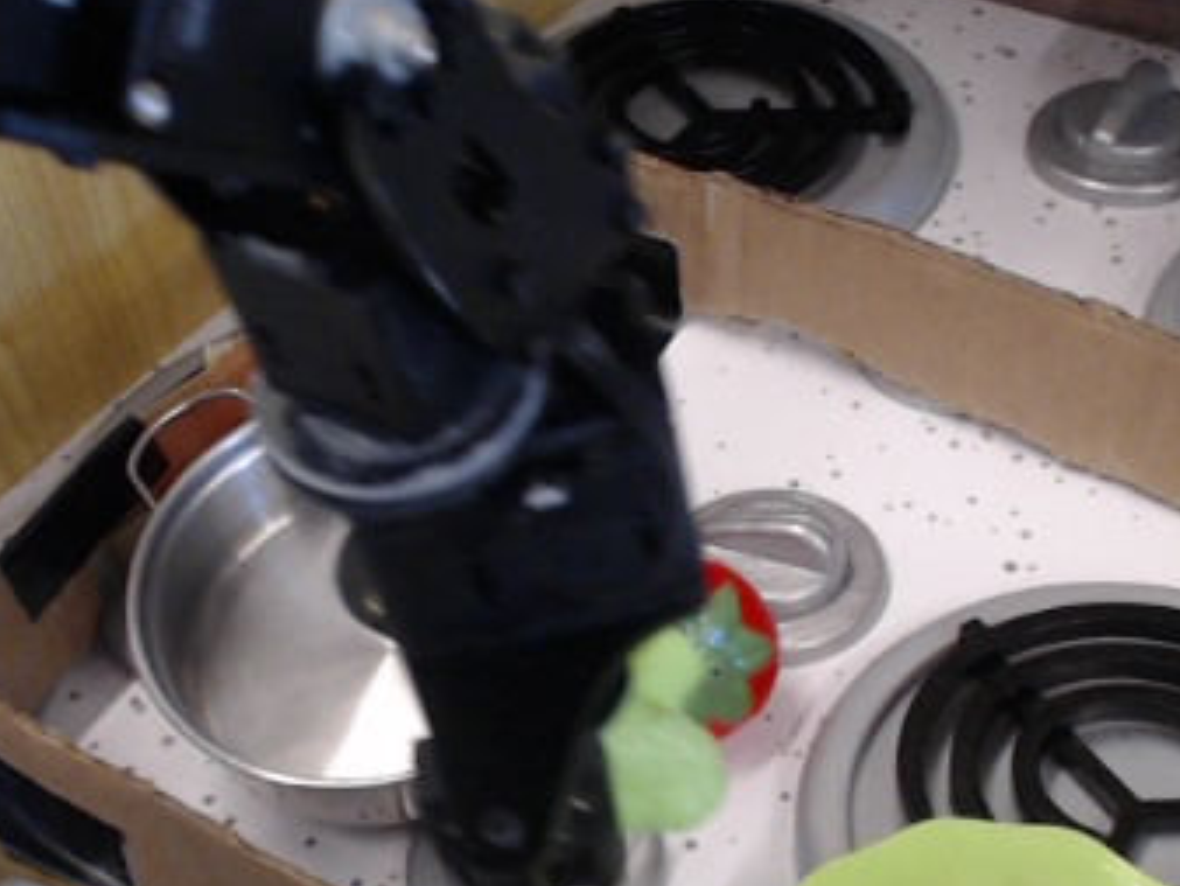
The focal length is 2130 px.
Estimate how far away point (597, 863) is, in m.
0.353
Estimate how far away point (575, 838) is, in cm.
32.7
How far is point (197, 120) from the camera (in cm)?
20.6
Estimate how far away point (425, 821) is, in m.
0.318
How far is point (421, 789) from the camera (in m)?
0.317
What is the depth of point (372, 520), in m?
0.287
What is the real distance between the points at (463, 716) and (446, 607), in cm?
1.6
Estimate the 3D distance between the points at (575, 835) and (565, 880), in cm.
3.2
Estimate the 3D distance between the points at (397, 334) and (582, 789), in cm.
8.8
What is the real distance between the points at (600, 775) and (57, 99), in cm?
14.5
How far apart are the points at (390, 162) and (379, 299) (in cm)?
2.6
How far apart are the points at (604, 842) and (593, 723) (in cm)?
2.0
